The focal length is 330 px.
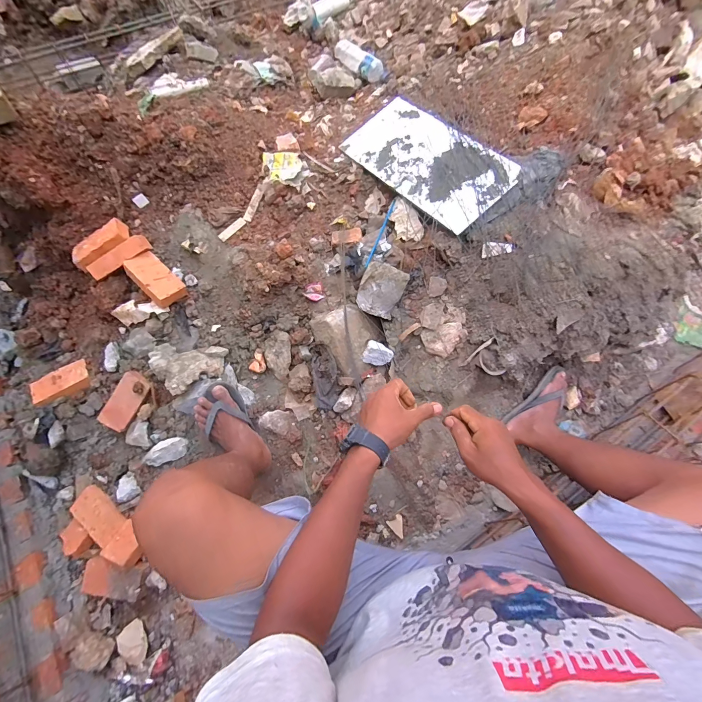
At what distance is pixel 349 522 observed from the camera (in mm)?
409

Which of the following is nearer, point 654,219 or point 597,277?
point 597,277

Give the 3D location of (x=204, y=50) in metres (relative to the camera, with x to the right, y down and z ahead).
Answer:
(-0.583, -1.193, 1.325)

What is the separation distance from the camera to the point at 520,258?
0.80m

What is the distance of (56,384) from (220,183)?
0.76 m

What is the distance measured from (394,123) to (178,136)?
633mm

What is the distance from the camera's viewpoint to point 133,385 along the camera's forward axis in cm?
91.5

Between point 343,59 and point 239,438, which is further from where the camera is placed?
point 343,59

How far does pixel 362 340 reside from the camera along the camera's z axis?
3.036 feet

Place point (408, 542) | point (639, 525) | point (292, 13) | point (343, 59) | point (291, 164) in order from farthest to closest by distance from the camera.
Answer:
1. point (292, 13)
2. point (343, 59)
3. point (291, 164)
4. point (408, 542)
5. point (639, 525)

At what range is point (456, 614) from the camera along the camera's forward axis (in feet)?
1.06

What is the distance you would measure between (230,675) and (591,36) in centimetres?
168.5

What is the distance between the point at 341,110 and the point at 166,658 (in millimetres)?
1767

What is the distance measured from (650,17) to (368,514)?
2.14m

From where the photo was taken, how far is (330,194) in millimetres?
1002

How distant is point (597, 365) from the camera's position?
102.8 cm

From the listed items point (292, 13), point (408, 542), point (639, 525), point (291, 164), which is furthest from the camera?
point (292, 13)

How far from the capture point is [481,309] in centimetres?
85.1

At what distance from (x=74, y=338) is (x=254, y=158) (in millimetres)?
797

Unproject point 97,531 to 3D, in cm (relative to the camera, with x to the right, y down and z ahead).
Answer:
(-69.4, 49.3, 91.4)

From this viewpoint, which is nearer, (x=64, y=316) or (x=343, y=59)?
(x=64, y=316)

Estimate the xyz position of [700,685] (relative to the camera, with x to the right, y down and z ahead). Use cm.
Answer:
(22.8, 21.8, 21.8)

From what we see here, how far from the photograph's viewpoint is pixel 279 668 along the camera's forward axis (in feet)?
0.91
